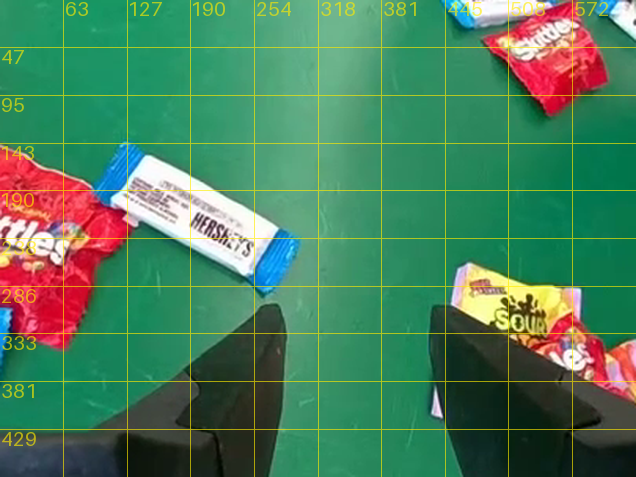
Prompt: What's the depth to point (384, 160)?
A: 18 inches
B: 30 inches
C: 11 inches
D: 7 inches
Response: C

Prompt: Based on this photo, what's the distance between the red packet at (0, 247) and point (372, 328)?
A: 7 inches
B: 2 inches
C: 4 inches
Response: A

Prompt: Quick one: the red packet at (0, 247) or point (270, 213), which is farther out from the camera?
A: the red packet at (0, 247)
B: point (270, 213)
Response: B

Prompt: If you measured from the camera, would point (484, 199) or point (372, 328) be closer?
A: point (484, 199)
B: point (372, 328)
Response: B

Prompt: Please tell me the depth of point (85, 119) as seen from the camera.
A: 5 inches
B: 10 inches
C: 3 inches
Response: B

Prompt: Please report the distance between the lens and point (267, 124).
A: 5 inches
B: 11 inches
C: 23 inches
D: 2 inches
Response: B

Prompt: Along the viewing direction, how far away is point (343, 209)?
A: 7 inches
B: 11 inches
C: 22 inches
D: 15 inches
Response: B

